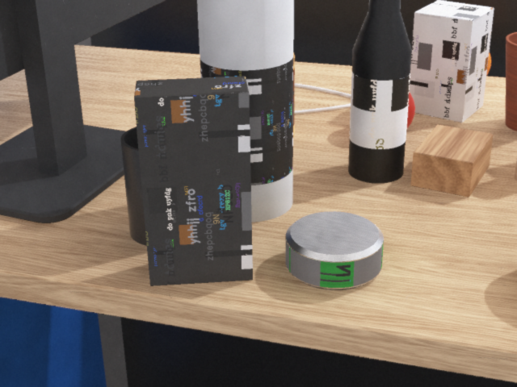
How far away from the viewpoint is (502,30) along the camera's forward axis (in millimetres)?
1300

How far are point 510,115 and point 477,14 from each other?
128 mm

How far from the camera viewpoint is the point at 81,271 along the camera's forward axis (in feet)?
2.440

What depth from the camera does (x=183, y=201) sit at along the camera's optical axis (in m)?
0.686

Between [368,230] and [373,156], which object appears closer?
[368,230]

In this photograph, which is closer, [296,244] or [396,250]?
[296,244]

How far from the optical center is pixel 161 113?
65.0 centimetres

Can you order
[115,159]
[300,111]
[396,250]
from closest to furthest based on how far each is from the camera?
[396,250]
[115,159]
[300,111]

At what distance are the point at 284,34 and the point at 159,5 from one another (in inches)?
29.16

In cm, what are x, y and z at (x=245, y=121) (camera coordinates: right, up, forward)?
(-1.0, 5.7, 65.9)

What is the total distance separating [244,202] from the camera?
27.21 inches

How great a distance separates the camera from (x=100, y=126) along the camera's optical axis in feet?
3.436

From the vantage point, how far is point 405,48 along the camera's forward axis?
32.96 inches

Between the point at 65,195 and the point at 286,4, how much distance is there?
11.86 inches

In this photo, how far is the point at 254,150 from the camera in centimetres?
78.6

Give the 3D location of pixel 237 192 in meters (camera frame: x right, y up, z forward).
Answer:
(-0.017, 0.001, 0.686)

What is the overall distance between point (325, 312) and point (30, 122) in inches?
21.48
